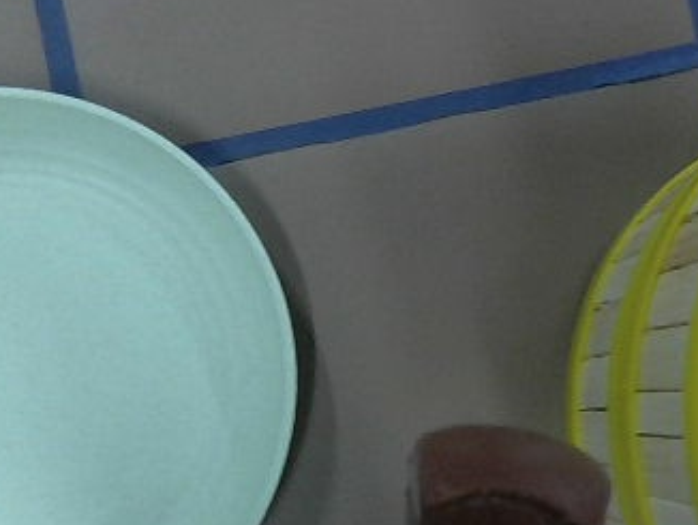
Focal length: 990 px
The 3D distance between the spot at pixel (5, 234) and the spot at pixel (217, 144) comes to 8.0 centimeters.
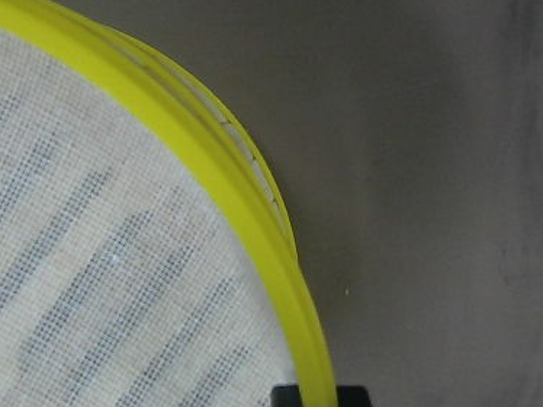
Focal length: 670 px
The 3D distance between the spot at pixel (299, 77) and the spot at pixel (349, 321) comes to 10.0 centimeters.
